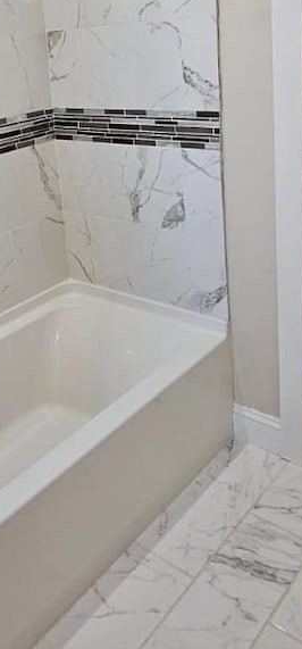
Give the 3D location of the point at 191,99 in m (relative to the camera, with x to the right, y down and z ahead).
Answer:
(0.14, -0.72, 2.04)

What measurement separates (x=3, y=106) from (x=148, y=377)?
1.04 meters

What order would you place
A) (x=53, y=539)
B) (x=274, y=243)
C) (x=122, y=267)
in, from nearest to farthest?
(x=53, y=539) → (x=274, y=243) → (x=122, y=267)

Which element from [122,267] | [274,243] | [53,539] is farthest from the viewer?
[122,267]

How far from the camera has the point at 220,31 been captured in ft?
6.22

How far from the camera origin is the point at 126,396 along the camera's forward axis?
203 cm

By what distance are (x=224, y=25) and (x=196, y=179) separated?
0.50 meters

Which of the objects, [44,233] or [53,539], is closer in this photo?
[53,539]

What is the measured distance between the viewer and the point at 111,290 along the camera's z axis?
2.58 m

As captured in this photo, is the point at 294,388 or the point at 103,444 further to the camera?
the point at 294,388

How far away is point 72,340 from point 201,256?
62cm

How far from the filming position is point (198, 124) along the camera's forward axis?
2065mm

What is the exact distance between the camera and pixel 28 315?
2488 millimetres

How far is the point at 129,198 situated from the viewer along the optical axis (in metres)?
2.34

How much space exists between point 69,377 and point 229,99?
1190 millimetres

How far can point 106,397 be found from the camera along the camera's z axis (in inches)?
98.6

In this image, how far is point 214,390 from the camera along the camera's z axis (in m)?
2.31

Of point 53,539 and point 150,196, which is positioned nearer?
point 53,539

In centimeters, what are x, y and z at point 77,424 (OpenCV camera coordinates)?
(-27, 33, 251)

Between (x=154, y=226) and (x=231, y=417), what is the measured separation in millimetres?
700

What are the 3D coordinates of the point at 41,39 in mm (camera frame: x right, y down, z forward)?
(-400, -1056, 2257)

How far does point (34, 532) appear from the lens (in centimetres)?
170

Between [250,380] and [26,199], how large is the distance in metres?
1.00
